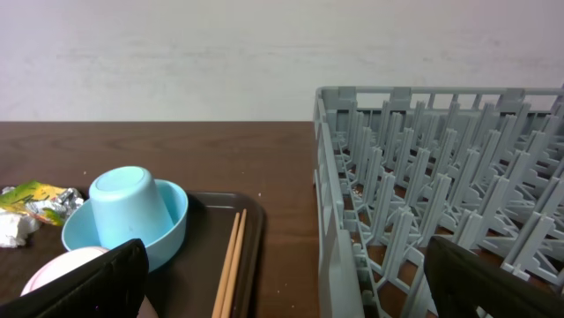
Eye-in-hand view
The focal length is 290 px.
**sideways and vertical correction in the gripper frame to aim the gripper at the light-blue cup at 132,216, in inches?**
left 5, then down 4

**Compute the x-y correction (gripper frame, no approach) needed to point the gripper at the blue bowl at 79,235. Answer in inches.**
left 8, then down 5

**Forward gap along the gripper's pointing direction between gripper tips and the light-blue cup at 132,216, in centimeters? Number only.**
15

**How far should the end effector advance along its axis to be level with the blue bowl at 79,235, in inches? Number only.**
6

